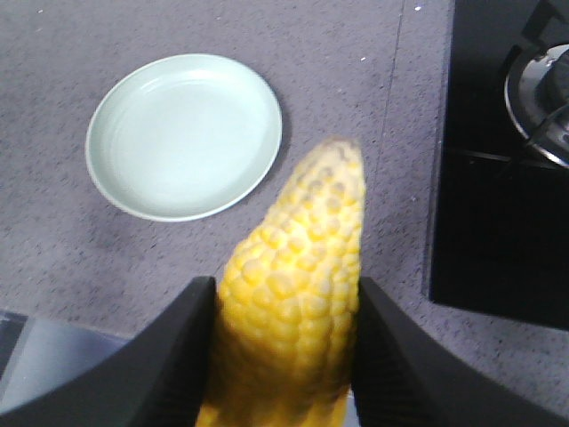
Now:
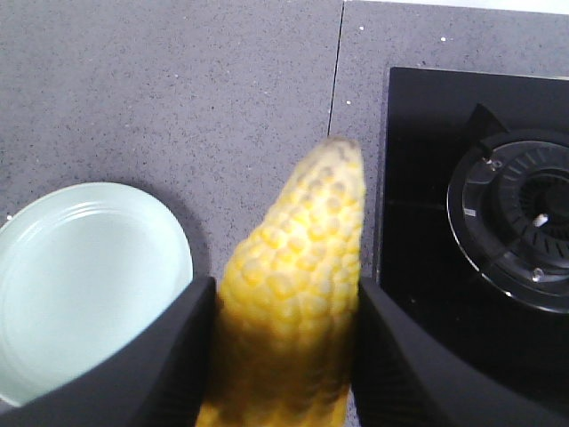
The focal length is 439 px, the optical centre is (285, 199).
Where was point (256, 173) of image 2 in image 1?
[333, 60]
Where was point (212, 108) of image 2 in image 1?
[294, 7]
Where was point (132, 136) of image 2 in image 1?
[224, 27]
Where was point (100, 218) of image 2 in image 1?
[199, 85]
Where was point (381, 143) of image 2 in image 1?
[447, 42]
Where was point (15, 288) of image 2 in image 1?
[128, 133]
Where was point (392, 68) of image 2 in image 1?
out of view
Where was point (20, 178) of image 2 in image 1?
[127, 54]
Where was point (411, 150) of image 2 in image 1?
[474, 49]
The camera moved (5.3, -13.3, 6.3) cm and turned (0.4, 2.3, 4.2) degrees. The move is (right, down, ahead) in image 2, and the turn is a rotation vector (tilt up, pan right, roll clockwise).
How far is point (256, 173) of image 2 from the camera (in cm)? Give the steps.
In image 1: (333, 60)
Lens distortion: small
With the camera's turn undone = (333, 60) rotated by (-0.4, -2.3, -4.2) degrees = (305, 61)
Disparity in y = 61 - 173 = -112 px
Pixels from centre = 61 - 199 = -138 px
Depth = (focal length * move down - pixels from centre * move ahead) / disparity = (439 * (-13.3) - (-138) * 6.3) / (-112) = (-5838.7 - (-869.4)) / (-112) = -4969.3 / (-112) = 44.4 cm
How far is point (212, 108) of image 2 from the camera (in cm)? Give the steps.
In image 1: (294, 7)
Lens distortion: small
With the camera's turn undone = (294, 7) rotated by (-0.4, -2.3, -4.2) degrees = (262, 11)
Disparity in y = 11 - 108 = -97 px
Pixels from centre = 11 - 199 = -188 px
Depth = (focal length * move down - pixels from centre * move ahead) / disparity = (439 * (-13.3) - (-188) * 6.3) / (-97) = (-5838.7 - (-1184.4)) / (-97) = -4654.3 / (-97) = 48.0 cm
